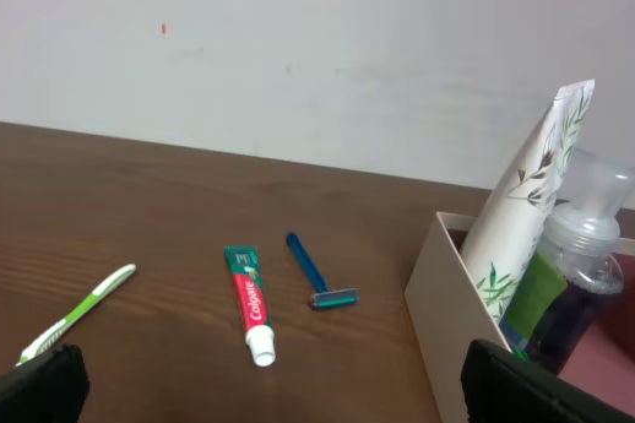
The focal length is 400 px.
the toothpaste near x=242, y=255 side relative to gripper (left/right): left
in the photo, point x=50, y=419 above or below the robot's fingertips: below
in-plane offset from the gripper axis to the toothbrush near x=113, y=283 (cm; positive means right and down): [-13, 13]
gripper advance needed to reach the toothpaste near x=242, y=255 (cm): 26
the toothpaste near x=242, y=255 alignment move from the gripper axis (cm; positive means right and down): [-2, 13]
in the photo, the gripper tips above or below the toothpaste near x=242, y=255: below
